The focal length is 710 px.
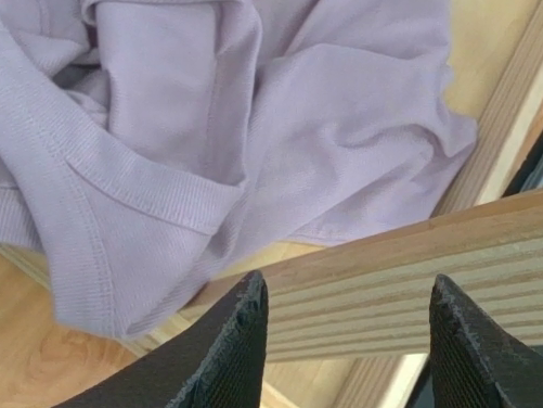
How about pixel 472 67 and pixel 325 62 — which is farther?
pixel 472 67

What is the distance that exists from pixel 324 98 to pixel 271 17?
0.234 feet

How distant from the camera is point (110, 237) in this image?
0.309 metres

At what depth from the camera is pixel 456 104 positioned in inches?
21.26

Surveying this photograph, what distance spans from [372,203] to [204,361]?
365 mm

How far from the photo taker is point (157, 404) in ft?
0.273

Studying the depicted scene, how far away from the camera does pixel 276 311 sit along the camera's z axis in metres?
0.284

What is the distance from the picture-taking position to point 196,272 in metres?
0.328

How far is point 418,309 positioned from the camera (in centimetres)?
22.9

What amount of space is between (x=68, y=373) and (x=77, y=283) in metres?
0.085

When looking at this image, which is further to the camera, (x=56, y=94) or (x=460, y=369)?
(x=56, y=94)

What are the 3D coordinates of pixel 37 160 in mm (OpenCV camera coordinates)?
(-100, -19, 316)

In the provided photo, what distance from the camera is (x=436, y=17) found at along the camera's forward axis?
0.485 m

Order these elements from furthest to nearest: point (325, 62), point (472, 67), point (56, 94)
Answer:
point (472, 67), point (325, 62), point (56, 94)

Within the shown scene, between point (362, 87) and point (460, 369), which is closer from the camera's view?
point (460, 369)

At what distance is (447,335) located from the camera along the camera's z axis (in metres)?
0.117

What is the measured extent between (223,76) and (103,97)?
67 mm

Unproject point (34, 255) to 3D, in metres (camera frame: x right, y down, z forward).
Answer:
(-0.108, 0.024, 0.338)

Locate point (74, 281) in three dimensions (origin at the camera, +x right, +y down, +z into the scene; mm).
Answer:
(-80, 32, 300)

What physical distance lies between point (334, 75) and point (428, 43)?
82 mm

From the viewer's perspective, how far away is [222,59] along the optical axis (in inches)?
15.10

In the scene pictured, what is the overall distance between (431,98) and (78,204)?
247 millimetres

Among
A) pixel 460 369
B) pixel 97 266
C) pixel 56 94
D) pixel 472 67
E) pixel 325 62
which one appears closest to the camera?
pixel 460 369
